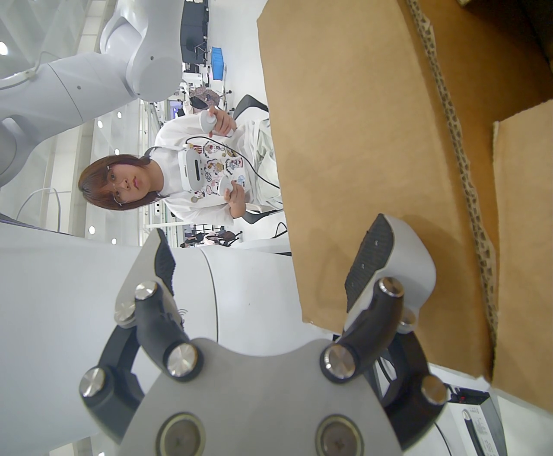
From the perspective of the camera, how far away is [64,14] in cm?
372.7

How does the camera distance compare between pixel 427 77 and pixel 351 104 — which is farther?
pixel 351 104

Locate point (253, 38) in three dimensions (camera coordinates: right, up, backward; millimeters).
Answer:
(-116, 2170, -2346)

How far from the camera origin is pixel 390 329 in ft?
0.20

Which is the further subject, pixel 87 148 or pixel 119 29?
pixel 87 148

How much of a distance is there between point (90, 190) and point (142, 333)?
2.399 ft

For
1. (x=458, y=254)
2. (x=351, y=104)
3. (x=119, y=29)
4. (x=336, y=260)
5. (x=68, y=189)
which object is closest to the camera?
(x=458, y=254)

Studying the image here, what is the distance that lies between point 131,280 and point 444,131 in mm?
147

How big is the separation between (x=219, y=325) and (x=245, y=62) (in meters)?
3.32

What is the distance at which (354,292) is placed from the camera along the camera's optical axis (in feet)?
0.27

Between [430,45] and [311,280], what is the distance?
0.16 meters

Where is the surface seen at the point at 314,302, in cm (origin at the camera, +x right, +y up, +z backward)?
(4.0, -6.6, -16.6)

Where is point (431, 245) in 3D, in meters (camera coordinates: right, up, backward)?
(0.076, -0.011, -0.088)

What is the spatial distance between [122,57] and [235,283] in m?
0.39

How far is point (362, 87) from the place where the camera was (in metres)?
0.11

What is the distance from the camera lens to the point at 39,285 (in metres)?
0.18

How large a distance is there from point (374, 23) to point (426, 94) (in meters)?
0.05

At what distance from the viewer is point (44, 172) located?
400.0 cm

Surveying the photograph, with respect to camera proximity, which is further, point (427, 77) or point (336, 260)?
point (336, 260)

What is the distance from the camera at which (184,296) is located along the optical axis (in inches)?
9.59

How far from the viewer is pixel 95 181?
607mm

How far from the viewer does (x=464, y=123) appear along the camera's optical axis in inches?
3.15

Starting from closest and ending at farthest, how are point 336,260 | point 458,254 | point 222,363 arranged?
point 222,363 < point 458,254 < point 336,260
